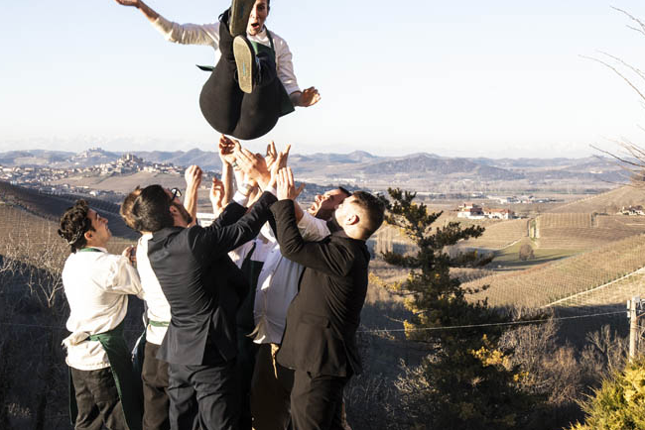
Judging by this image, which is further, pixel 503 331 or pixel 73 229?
pixel 503 331

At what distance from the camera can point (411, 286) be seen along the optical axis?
35753 mm

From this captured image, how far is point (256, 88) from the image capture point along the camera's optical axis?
5766mm

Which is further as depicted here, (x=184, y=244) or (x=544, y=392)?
(x=544, y=392)

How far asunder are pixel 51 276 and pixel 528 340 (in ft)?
105

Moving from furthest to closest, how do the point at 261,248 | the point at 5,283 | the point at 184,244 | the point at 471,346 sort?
the point at 5,283 → the point at 471,346 → the point at 261,248 → the point at 184,244

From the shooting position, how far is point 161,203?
5285 millimetres

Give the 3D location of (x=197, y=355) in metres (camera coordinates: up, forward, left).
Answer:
(-0.88, 5.02, 0.78)

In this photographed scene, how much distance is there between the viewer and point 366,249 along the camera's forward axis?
5512 millimetres

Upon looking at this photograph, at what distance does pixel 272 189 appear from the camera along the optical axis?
18.4 feet

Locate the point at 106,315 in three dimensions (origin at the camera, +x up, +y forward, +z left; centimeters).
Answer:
(-70, 554, 150)

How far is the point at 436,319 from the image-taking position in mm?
35431

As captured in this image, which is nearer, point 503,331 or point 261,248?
point 261,248

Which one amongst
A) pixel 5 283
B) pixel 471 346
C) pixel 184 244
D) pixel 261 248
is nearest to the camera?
pixel 184 244

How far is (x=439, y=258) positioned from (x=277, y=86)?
1222 inches

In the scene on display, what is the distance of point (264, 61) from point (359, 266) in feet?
5.36

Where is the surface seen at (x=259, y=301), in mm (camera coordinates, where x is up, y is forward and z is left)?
(-632, 5837, 459)

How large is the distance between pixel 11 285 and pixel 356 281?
54748 mm

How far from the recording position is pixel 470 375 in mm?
35086

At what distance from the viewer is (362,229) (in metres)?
5.27

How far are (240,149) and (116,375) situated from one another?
182 centimetres

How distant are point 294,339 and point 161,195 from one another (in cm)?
130

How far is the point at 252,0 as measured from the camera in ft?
18.3
